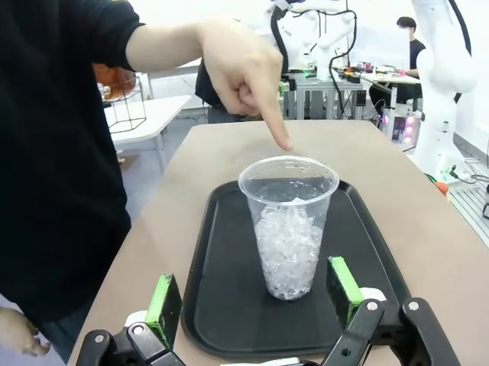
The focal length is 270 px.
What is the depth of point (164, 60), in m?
0.339
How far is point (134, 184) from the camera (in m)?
2.464
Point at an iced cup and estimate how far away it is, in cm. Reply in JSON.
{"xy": [289, 224], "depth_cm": 23.9}
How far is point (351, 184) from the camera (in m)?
0.525
